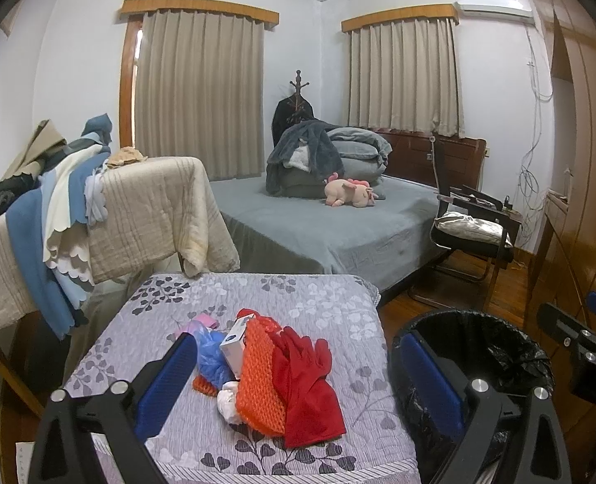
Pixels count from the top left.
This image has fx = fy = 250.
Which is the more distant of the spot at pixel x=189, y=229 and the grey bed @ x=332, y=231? grey bed @ x=332, y=231
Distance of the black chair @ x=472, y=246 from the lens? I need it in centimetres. 106.4
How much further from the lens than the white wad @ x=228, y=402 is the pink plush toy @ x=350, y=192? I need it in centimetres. 115.6
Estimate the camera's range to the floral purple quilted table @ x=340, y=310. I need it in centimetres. 50.5
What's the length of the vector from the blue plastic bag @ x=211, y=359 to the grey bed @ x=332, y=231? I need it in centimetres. 79.0
